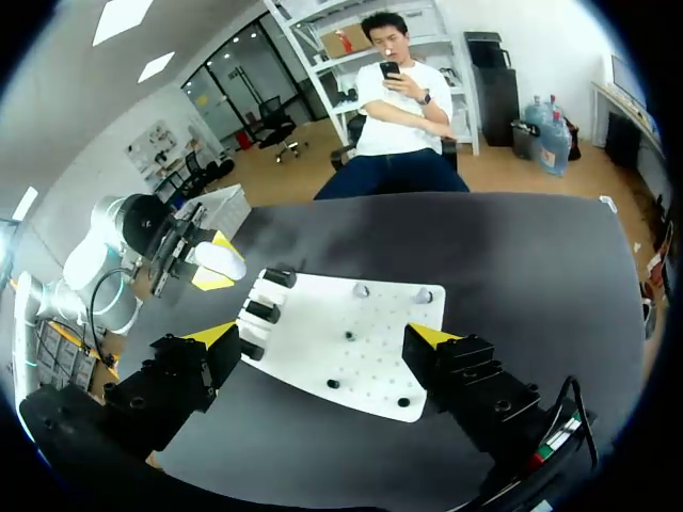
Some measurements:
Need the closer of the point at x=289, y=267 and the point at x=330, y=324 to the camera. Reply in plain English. Comparing the point at x=289, y=267 and the point at x=330, y=324, the smaller distance from the camera belongs to the point at x=330, y=324.
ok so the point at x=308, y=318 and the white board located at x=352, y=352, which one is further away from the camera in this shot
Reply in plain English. Between the point at x=308, y=318 and the white board located at x=352, y=352, the one lying at greater depth is the point at x=308, y=318.
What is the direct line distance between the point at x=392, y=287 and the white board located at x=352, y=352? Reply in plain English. Going straight from the point at x=392, y=287 to the white board located at x=352, y=352 covers 95 millimeters.
